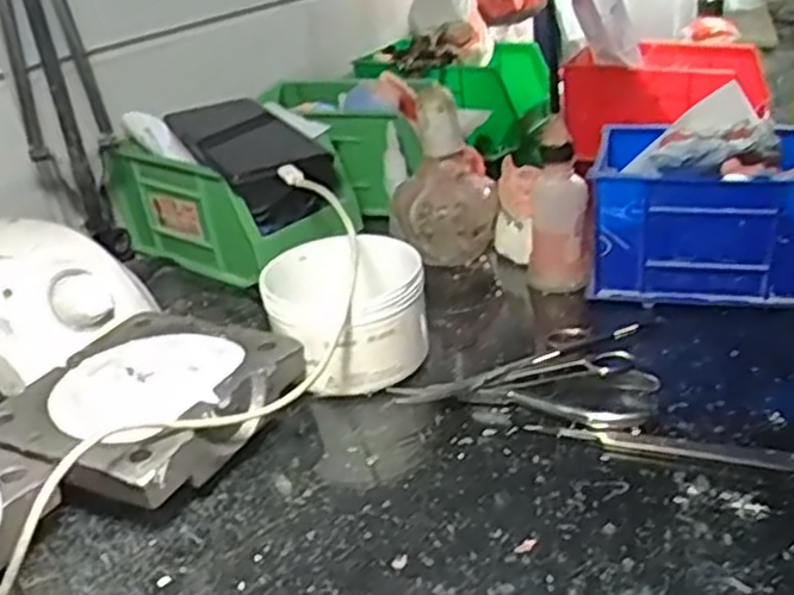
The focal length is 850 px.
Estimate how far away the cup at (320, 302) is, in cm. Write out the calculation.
Opposite edges: (264, 309), (426, 309)
Real span ~ 9.6 cm
Span in pixels = 426 - 264 = 162 px
Distance = focal length * real span / span in pixels = 850 * 9.6 / 162 = 50.4 cm
